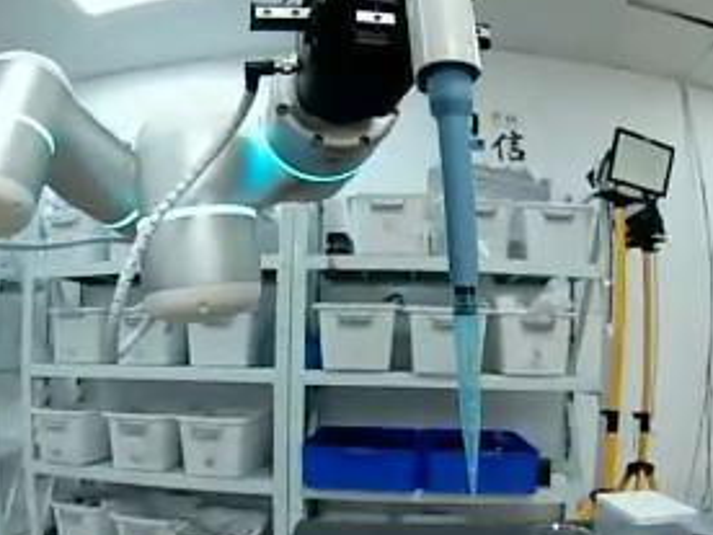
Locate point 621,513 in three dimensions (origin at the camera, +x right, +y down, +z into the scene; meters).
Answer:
(0.343, 0.296, 0.584)

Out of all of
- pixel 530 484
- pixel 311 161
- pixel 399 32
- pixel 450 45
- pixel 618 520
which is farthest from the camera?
pixel 530 484

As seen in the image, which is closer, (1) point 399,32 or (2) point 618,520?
(1) point 399,32

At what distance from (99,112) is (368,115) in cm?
295.9

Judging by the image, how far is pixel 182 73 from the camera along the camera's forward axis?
2808 mm

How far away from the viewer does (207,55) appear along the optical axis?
2.806 metres

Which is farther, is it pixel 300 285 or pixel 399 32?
pixel 300 285

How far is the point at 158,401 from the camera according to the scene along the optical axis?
2.421m

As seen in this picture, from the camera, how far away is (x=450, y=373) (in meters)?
1.841

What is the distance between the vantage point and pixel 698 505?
217.6cm

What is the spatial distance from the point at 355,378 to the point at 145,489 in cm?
116.0

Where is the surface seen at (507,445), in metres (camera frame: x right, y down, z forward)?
(0.623, 0.708, 2.078)

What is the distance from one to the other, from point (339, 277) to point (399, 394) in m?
0.594

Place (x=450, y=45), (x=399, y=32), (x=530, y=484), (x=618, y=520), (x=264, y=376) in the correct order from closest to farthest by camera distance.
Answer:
(x=450, y=45) → (x=399, y=32) → (x=618, y=520) → (x=530, y=484) → (x=264, y=376)

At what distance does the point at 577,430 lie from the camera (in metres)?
2.218

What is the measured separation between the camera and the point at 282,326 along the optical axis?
1.952 m

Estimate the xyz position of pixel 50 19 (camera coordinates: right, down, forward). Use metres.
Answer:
(-1.503, -1.354, 2.260)

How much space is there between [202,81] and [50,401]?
6.144ft

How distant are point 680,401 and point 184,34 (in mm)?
3098

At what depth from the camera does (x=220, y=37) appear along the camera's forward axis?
263.9cm

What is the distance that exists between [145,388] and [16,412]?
0.857 meters

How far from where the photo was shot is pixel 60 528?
76.99 inches

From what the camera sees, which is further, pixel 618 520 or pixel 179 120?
pixel 618 520
